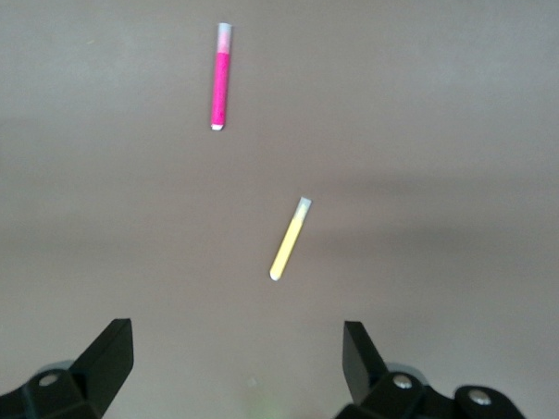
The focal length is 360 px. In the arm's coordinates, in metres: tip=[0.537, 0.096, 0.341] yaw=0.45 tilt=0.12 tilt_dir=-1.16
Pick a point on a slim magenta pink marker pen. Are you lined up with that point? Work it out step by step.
Slim magenta pink marker pen: at (224, 30)
Going straight down, the gripper lands at: (256, 184)
Gap right in the picture ≈ -0.038 m
Gap up in the picture ≈ 0.200 m
Picture right, in the arm's axes = (cos(yaw), sin(yaw)) = (cos(0.45), sin(0.45)) = (0.900, 0.435)
Picture up, in the arm's axes = (-sin(yaw), cos(yaw)) = (-0.435, 0.900)
Move = gap right × picture right + gap up × picture up = -0.038 × (0.900, 0.435) + 0.200 × (-0.435, 0.900) = (-0.121, 0.163) m
Target = tip + move = (0.537, 0.096) + (-0.121, 0.163) = (0.416, 0.259) m
Distance to move = √((-0.121)² + 0.163²) = 0.203 m
Lined up (within 0.02 m)? 0.203 ≥ 0.02, so no
